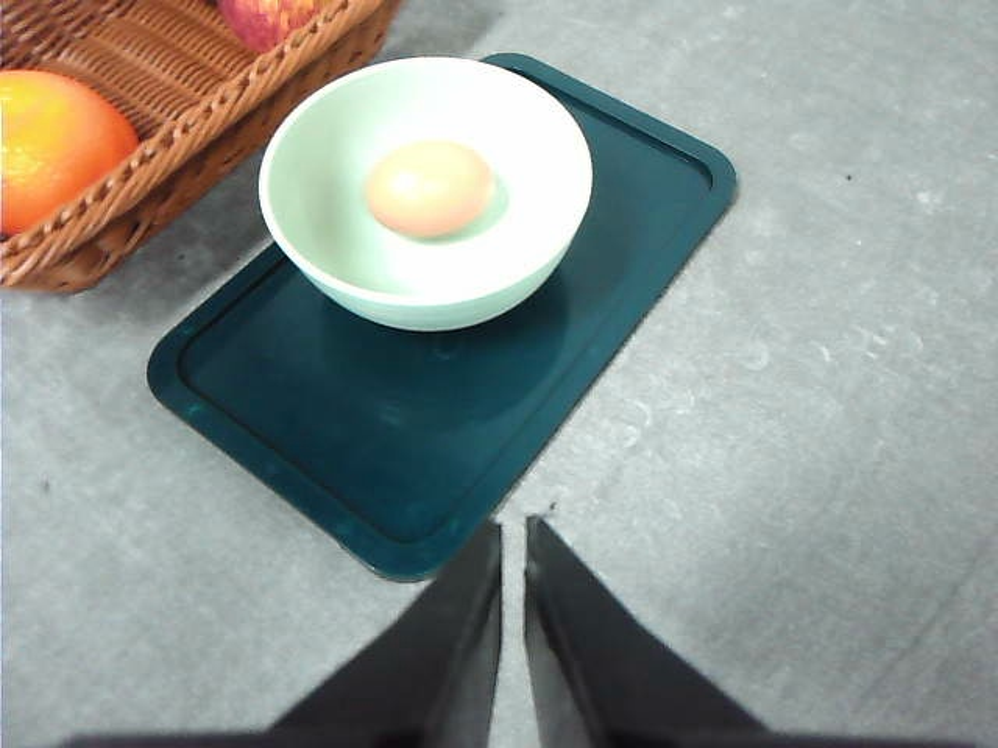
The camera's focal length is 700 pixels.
Set down on a tray, which would leave more free space on it, the tan egg seen at (428, 190) or the bowl seen at (359, 105)? -> The tan egg.
With the bowl seen at (359, 105) in the right hand and the tan egg seen at (428, 190) in the left, each pinched across its width, which hand has the larger gap between its fingers, left arm or right arm? -> Right arm.
